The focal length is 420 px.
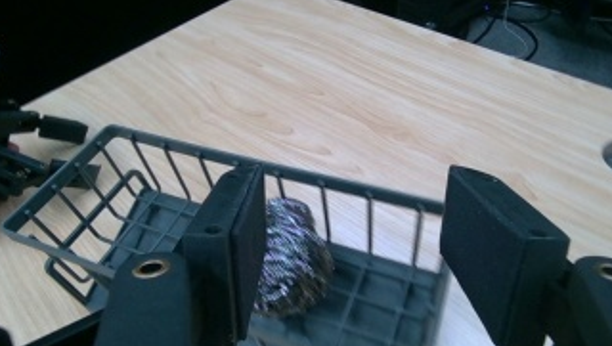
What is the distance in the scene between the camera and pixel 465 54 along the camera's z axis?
463 mm

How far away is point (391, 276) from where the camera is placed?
0.256 m

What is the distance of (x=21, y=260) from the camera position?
341mm

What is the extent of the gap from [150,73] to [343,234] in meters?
0.340

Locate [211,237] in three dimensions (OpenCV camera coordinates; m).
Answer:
(-0.017, 0.011, 0.074)

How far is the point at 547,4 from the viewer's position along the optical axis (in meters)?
1.783

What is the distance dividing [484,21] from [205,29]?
5.051 feet

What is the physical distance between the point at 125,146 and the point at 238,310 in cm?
39.4

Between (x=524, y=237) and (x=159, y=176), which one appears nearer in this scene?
(x=524, y=237)

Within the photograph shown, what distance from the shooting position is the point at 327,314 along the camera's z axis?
24.7cm

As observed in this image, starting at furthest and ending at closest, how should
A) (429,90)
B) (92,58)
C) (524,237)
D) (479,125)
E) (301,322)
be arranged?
(92,58) > (429,90) > (479,125) > (301,322) > (524,237)

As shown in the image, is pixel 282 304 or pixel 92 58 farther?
pixel 92 58

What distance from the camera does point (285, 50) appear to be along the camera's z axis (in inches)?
20.33

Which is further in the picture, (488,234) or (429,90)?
(429,90)

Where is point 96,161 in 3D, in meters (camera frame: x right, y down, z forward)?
(-0.208, -0.011, 0.419)

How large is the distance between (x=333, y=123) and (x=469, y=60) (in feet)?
0.576

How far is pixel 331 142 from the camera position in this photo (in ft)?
1.286

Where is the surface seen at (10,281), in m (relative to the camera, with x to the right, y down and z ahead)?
(-0.230, 0.085, 0.328)

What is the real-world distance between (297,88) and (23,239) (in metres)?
0.302

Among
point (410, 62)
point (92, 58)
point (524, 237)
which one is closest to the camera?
point (524, 237)

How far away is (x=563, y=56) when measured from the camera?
153.5cm

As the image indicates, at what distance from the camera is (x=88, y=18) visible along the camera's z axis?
0.906 m

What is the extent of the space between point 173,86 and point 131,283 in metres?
0.460
